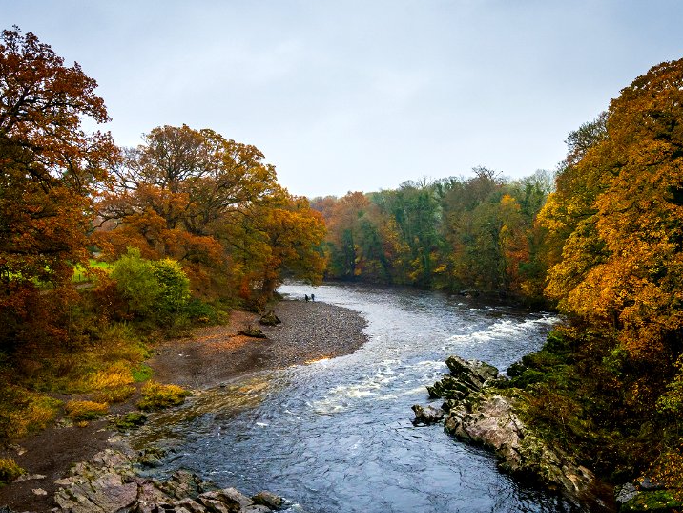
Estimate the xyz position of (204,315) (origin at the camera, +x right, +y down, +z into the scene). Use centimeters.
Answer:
(-1008, 446, 3224)

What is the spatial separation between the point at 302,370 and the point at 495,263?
3703cm

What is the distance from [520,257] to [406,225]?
1082 inches

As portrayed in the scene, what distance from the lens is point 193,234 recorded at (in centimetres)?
3815

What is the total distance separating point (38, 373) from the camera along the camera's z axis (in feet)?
57.4

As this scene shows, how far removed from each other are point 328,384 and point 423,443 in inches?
276

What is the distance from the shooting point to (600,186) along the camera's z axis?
22363 millimetres

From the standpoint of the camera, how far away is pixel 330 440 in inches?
584

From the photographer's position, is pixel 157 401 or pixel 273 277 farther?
pixel 273 277

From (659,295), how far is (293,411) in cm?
1410

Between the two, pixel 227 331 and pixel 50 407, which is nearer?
pixel 50 407

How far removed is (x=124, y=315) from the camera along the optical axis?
85.3 feet

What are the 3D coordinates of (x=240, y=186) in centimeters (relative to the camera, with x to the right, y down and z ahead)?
(-895, -621, 3943)

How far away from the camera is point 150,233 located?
3444 centimetres

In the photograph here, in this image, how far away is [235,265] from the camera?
4222 cm

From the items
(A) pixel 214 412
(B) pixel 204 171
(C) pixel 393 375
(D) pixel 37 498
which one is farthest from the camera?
(B) pixel 204 171

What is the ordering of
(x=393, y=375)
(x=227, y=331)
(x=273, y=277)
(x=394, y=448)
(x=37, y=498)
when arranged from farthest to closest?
(x=273, y=277), (x=227, y=331), (x=393, y=375), (x=394, y=448), (x=37, y=498)

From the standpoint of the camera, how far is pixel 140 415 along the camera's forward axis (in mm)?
16249

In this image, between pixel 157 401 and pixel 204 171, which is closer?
pixel 157 401

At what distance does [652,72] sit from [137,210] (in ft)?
111

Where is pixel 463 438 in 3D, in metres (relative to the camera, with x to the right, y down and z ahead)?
(4.41, 6.59, 14.74)

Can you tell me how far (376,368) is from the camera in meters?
23.4

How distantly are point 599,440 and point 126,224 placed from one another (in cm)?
3299
